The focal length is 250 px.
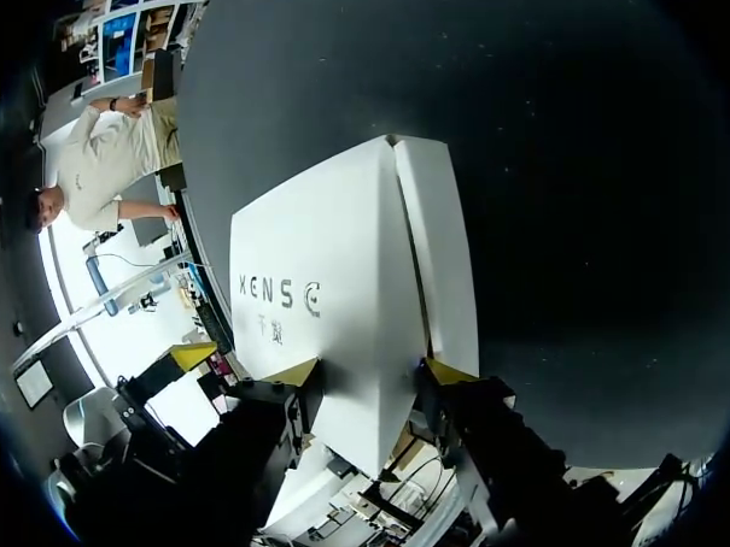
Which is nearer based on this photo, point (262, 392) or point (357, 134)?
point (262, 392)

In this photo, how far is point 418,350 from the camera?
0.101 metres

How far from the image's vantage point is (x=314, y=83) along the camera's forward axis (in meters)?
0.136

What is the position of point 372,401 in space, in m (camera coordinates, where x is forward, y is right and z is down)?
(0.095, 0.003, 0.053)

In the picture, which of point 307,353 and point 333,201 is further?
point 307,353

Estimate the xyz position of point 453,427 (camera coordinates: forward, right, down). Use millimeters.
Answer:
(61, 25, 45)

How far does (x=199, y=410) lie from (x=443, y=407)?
375.0cm

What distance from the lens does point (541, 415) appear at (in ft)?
0.373

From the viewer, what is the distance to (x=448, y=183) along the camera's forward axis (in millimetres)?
98

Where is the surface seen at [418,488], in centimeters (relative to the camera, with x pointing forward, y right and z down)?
(214.4, 59.9, 254.2)

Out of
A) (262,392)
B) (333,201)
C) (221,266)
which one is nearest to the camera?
(262,392)

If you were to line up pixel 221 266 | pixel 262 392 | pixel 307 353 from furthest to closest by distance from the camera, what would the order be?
pixel 221 266, pixel 307 353, pixel 262 392

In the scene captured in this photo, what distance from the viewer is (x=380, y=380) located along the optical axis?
0.305ft

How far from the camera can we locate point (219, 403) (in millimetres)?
2523

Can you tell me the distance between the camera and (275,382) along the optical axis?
85mm

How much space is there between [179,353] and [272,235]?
0.121m

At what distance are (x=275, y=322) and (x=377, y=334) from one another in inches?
3.11

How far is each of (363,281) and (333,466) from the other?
545.4cm

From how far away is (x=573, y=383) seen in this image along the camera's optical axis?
3.68 inches

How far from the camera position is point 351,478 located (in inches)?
154.68

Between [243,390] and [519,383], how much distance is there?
0.470ft

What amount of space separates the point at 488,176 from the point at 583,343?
9.4 cm

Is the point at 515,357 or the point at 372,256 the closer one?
the point at 372,256
